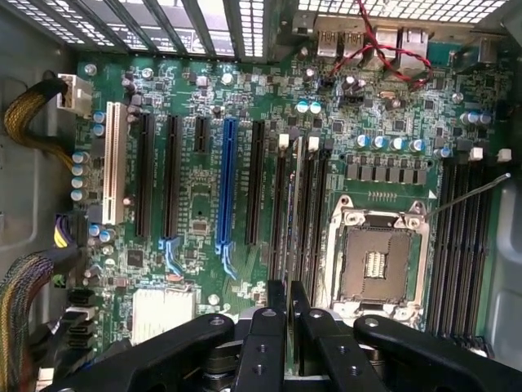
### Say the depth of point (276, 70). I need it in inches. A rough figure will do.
Point (276, 70) sits about 9 inches away.

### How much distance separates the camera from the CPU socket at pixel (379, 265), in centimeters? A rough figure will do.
24 centimeters from the camera.

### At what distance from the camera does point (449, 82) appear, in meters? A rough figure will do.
Maybe 0.24 meters.

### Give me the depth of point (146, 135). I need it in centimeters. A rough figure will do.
Point (146, 135) sits about 23 centimeters away.

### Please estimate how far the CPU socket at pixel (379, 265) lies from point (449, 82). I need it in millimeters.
Looks like 146 millimeters.

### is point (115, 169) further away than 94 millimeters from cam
Yes.

